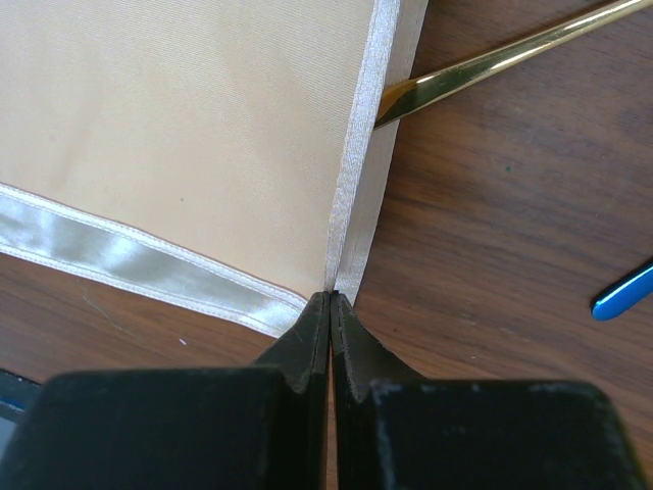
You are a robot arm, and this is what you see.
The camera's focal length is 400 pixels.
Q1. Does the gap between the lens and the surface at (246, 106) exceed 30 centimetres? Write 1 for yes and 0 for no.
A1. 0

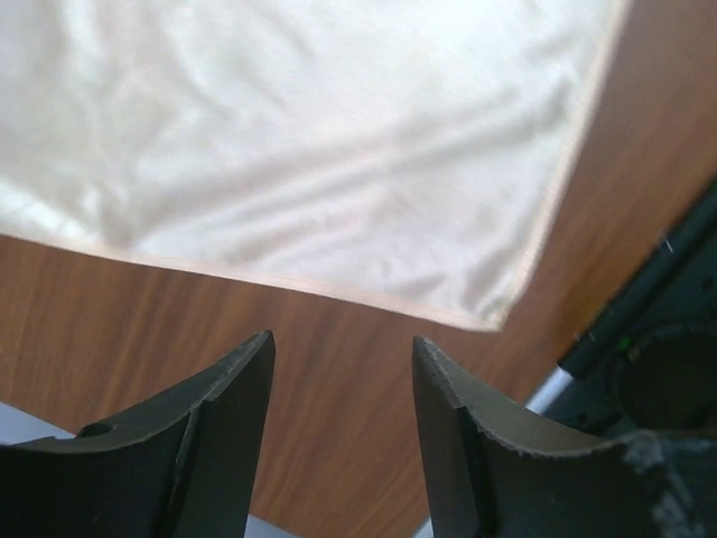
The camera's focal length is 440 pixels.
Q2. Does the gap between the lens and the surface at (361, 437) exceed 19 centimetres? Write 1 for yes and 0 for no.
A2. 1

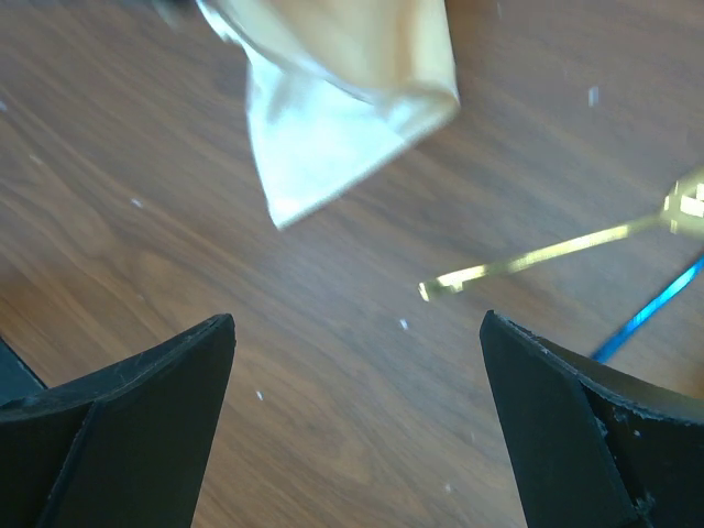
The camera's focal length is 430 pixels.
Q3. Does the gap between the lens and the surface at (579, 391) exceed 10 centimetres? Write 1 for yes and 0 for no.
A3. 0

